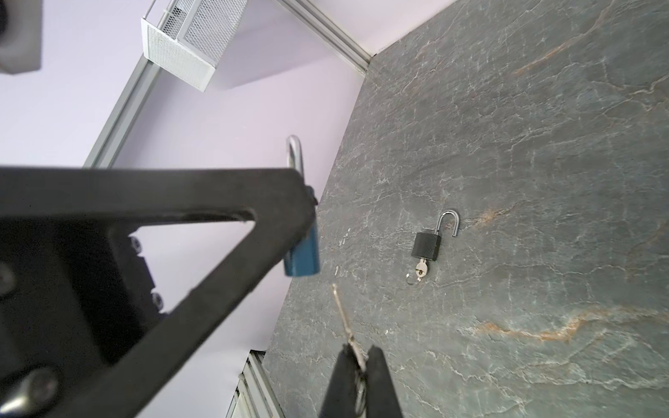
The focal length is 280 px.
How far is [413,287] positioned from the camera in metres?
0.331

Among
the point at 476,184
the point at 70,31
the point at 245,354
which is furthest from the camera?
the point at 245,354

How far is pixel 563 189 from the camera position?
22.7 centimetres

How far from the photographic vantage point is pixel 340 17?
26.04 inches

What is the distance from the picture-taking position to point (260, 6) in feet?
2.076

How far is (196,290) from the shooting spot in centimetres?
7.1

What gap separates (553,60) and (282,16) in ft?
1.902

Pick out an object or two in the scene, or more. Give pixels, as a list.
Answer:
- key [340, 308]

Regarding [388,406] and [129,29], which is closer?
[388,406]

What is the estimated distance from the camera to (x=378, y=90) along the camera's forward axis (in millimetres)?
596

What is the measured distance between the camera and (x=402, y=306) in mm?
336

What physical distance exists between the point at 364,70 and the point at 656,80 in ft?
2.048

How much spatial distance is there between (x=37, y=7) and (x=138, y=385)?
0.388 ft

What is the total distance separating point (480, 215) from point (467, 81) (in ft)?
0.636

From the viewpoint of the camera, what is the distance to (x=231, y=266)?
0.239 ft

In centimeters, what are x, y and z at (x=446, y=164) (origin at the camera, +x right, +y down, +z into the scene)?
(14.6, -5.4, 35.3)

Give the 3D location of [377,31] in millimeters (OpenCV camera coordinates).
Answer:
(103, -389, 647)

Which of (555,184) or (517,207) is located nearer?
(555,184)
